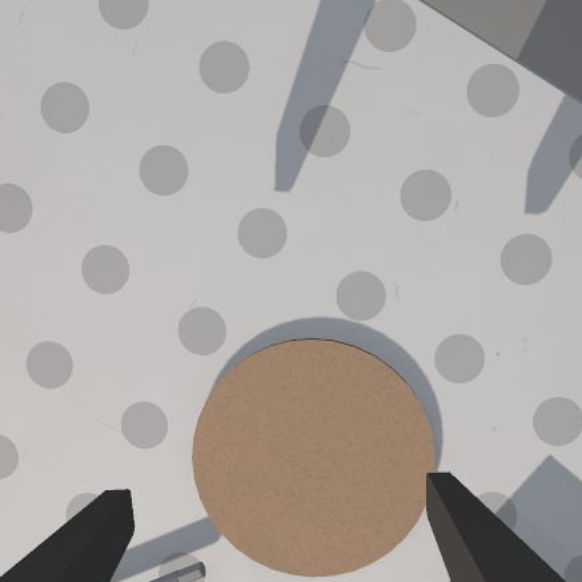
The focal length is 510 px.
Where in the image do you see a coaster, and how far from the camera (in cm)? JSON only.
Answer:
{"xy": [313, 457], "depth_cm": 19.8}

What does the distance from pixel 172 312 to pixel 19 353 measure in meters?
0.065

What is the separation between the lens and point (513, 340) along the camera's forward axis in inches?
7.60

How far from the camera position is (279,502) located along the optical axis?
0.200 m

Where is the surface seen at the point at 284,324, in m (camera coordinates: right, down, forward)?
(-0.002, 0.013, 0.202)

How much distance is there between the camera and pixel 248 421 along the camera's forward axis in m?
0.201

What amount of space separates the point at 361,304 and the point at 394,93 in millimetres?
80

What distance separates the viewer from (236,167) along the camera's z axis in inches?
7.95

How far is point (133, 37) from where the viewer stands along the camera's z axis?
0.204 meters

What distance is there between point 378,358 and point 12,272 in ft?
0.491

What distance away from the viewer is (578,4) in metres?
0.987

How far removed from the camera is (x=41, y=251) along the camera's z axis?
21.1 cm

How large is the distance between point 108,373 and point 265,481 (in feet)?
0.251

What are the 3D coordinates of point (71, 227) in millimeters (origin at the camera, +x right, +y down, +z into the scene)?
(-86, -25, 209)

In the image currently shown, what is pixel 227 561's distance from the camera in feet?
0.681
